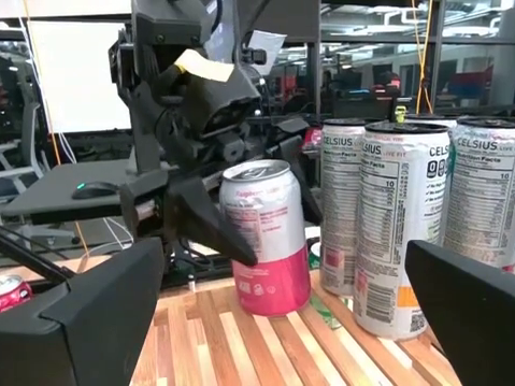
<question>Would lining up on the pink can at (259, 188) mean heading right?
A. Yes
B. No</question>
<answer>B. No</answer>
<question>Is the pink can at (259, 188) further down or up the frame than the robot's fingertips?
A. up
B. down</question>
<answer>A. up</answer>
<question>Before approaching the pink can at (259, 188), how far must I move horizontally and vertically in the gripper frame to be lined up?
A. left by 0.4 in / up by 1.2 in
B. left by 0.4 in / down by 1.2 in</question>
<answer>B. left by 0.4 in / down by 1.2 in</answer>
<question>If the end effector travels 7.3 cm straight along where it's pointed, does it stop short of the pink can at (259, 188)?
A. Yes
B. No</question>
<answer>A. Yes</answer>
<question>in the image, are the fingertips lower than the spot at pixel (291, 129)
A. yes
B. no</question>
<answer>A. yes</answer>
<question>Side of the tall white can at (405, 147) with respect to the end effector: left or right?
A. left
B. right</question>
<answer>B. right</answer>
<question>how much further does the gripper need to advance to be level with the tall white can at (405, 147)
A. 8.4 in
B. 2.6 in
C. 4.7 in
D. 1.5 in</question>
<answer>C. 4.7 in</answer>
